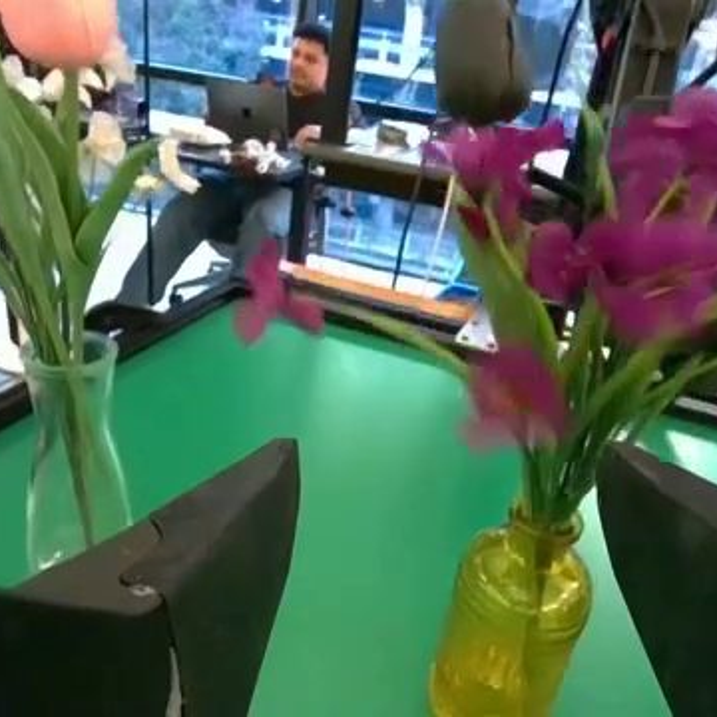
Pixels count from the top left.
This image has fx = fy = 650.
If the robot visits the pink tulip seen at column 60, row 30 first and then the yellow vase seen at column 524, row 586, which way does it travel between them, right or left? right
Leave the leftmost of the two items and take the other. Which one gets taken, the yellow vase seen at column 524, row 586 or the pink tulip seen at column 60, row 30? the yellow vase
